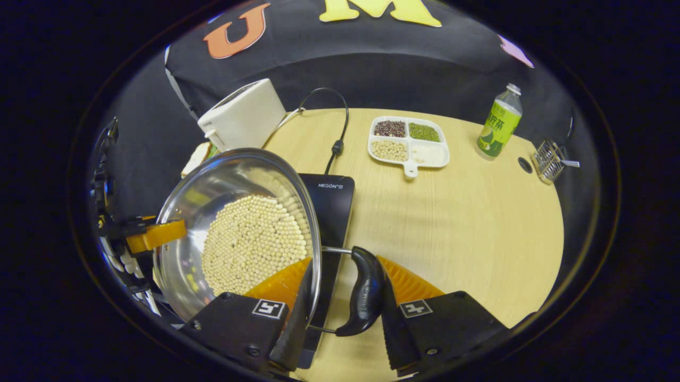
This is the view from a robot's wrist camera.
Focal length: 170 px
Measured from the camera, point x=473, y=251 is 18.5 centimetres away.
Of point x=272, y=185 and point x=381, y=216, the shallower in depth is point x=272, y=185.
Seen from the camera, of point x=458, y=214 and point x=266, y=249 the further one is point x=458, y=214.
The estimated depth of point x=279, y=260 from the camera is 16.9 centimetres.
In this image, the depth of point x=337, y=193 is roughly 21.7 centimetres.
